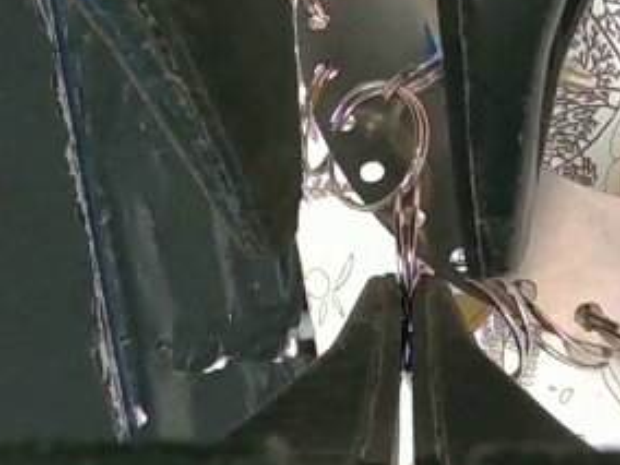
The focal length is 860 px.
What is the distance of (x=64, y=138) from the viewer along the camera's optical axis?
277mm

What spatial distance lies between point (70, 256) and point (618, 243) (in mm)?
187

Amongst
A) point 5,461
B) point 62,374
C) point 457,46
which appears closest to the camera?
point 5,461

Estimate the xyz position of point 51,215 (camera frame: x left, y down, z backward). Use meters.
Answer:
(0.081, -0.006, -0.282)

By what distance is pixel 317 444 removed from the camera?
0.079m

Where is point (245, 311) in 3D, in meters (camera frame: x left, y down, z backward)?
(0.018, 0.023, -0.256)

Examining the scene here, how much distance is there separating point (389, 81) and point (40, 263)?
0.171 m

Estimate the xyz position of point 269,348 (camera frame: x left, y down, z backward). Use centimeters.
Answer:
(1.1, 3.3, -25.2)

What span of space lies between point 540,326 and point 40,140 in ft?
0.621

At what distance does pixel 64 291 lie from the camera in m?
0.283

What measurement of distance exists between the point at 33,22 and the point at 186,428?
135 millimetres

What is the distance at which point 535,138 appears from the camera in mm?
93

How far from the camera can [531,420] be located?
8.4 centimetres

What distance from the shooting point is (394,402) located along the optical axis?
9.2cm

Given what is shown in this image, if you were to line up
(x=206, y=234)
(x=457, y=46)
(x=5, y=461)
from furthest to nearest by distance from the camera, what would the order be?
1. (x=206, y=234)
2. (x=457, y=46)
3. (x=5, y=461)

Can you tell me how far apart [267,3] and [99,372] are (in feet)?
0.649

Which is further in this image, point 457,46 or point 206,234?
point 206,234

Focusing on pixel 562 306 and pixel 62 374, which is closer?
pixel 562 306

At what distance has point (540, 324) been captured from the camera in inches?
5.68

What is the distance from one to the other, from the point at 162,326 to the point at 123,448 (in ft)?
0.778

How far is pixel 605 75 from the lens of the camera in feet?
0.655

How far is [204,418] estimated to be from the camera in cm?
26.5
